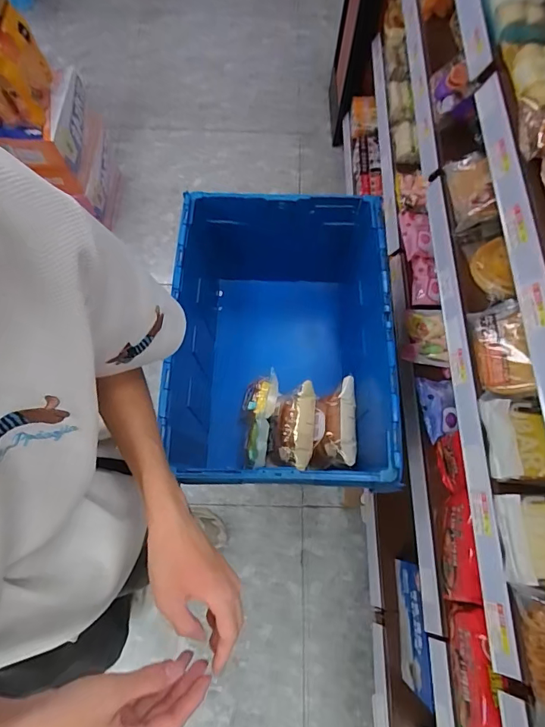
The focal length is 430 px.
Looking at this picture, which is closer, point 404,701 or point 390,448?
point 390,448

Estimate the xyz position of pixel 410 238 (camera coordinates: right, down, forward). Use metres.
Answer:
(0.354, -0.322, 1.103)

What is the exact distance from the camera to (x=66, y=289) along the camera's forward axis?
24.4 centimetres

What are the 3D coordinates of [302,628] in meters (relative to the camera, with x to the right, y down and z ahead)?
(0.083, 0.733, 1.186)

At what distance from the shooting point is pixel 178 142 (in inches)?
70.96

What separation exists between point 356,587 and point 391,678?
0.232m

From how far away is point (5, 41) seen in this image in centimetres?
112.1

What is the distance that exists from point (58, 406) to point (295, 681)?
1.214 metres

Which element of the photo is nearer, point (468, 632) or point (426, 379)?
point (468, 632)

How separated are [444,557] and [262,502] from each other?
2.051 ft

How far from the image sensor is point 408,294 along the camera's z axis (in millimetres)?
1099

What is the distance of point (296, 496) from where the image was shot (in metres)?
1.337

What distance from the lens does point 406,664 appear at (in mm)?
1021

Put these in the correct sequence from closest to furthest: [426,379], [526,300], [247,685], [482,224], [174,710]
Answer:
[174,710], [526,300], [482,224], [426,379], [247,685]

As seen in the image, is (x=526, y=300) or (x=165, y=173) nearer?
(x=526, y=300)

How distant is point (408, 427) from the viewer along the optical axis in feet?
3.324

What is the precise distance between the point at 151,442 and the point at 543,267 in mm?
533

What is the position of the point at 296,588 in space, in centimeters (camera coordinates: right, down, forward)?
(6.8, 64.6, 123.3)

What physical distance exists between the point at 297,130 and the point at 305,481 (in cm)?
163.4

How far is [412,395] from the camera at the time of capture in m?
1.016

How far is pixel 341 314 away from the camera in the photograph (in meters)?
1.176

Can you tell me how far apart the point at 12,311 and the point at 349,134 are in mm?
1631

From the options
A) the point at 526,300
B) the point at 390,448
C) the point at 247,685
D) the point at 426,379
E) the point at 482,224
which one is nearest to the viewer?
the point at 526,300
